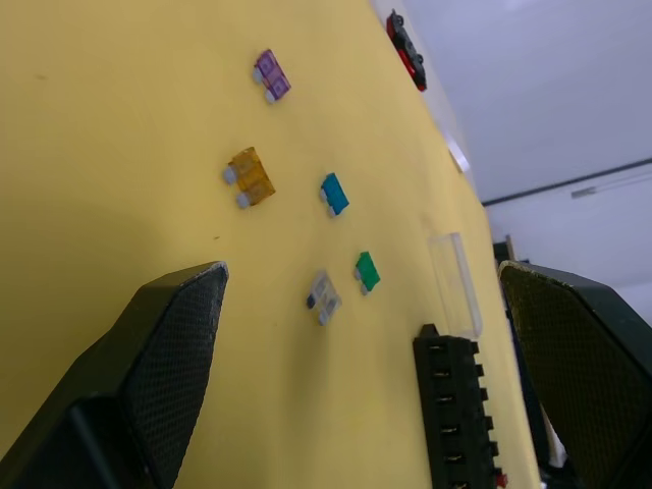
Input: I wonder if the surface at (x=328, y=156) is further away from the camera than the surface at (x=331, y=292).
Output: Yes
Input: Give me the direct distance from the surface at (x=328, y=156) to the surface at (x=304, y=264). (Unit: cm) Tell me briefly.
Output: About 7.3 cm.
Input: the surface at (x=576, y=342) vs the surface at (x=363, y=393), which is further away
Tell me briefly.
Output: Farther: the surface at (x=363, y=393)
Input: Depth reading at the surface at (x=99, y=223)? (Unit: cm) Tell me briefly.
Output: The depth is 9.2 cm.
Input: Roughly how far is the surface at (x=343, y=206) from the surface at (x=331, y=292) in the actual scene? (Unit: cm) Tell me briefly.
Output: 4.9 cm or so.
